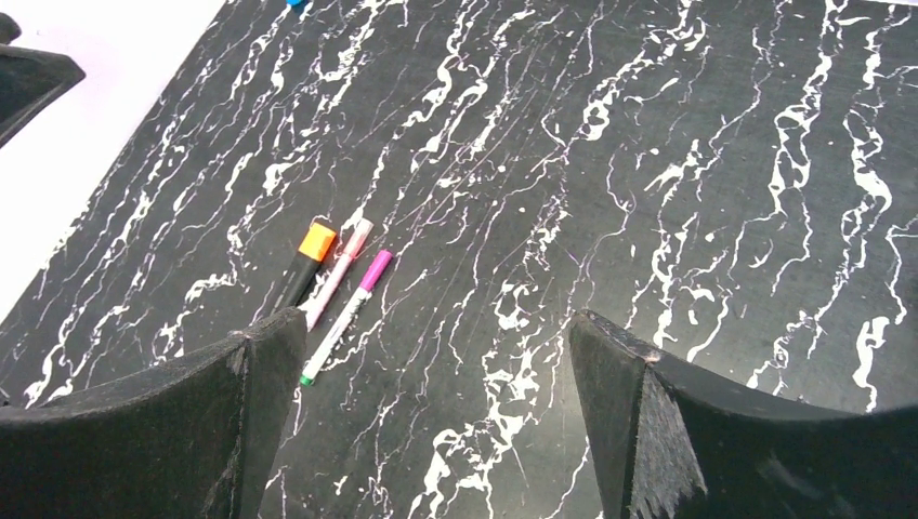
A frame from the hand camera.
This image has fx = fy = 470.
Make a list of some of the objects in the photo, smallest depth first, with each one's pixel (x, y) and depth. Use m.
pink marker: [382, 258]; 0.436 m
white marker pink cap: [383, 257]; 0.437 m
pink marker: [314, 307]; 0.440 m
black orange highlighter: [296, 282]; 0.450 m

